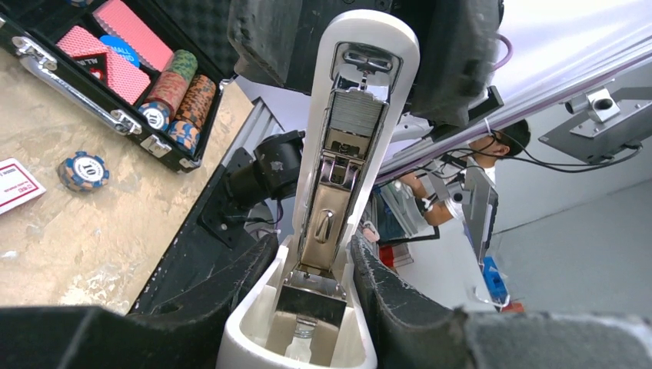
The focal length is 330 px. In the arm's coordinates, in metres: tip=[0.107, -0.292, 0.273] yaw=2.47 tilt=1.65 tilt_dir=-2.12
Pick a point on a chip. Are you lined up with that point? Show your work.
Chip: at (82, 172)
Going straight down, the gripper lands: below the picture
Gap right in the picture ≈ -0.062 m
Gap up in the picture ≈ 0.160 m
Picture right, in the arm's axes = (cos(yaw), sin(yaw)) = (cos(2.47), sin(2.47)) = (-0.783, 0.622)
Picture up, in the arm's axes = (-sin(yaw), cos(yaw)) = (-0.622, -0.783)
Move = gap right × picture right + gap up × picture up = -0.062 × (-0.783, 0.622) + 0.160 × (-0.622, -0.783) = (-0.051, -0.164) m
New position = tip + move = (0.107, -0.292) + (-0.051, -0.164) = (0.056, -0.456) m
Distance to move = √((-0.051)² + (-0.164)²) = 0.172 m
Lined up (within 0.02 m)? 0.172 ≥ 0.02, so no
